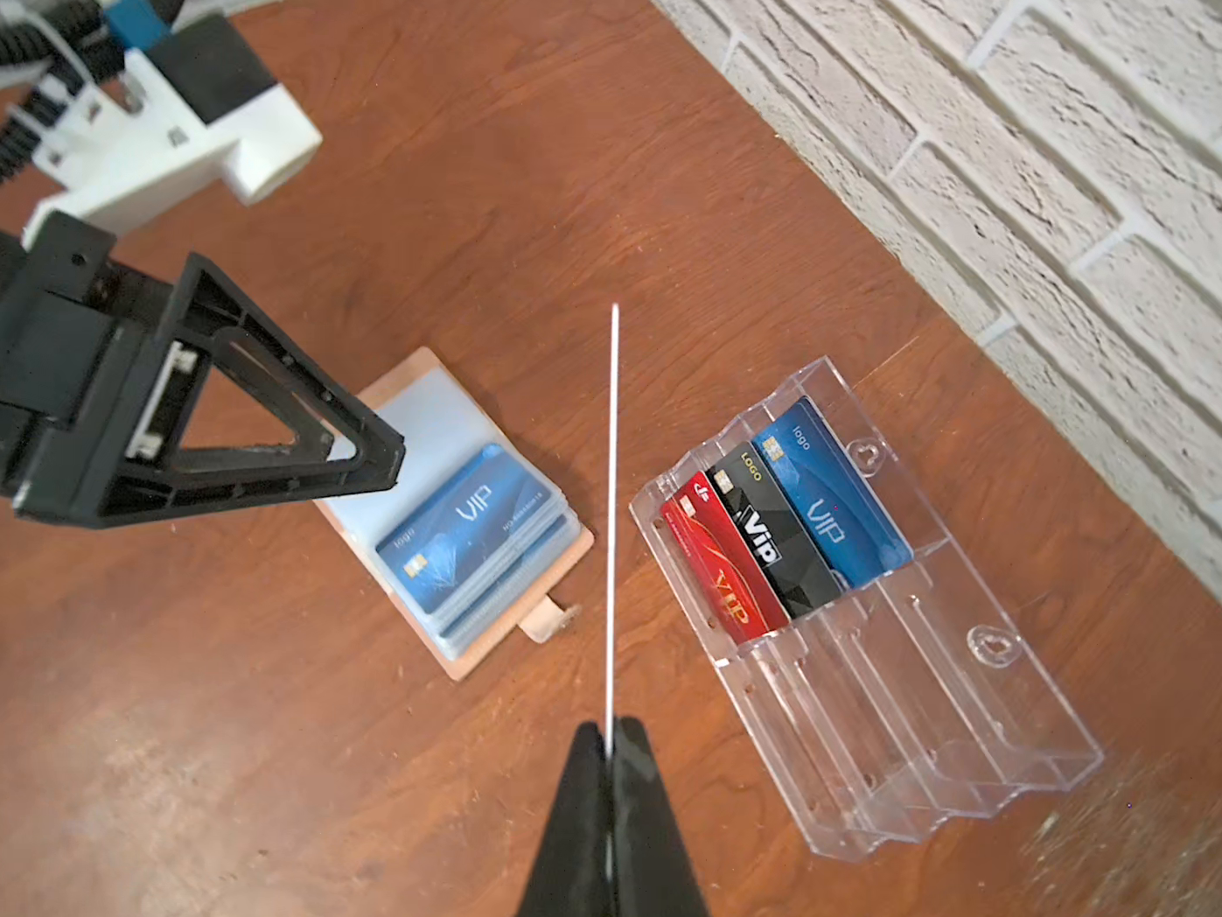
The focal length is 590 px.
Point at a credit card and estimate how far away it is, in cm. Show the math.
Position in the image: (855, 534)
Opposite edges: (800, 517), (860, 476)
Apparent size = √((860 - 800)² + (517 - 476)²) = 73 px
Actual size ≈ 3.6 cm
Distance = focal length · actual size / apparent size = 590 · 3.6 / 73 = 29.1 cm
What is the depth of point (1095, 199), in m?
0.350
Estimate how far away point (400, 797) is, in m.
0.295
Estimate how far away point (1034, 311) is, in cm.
41.2
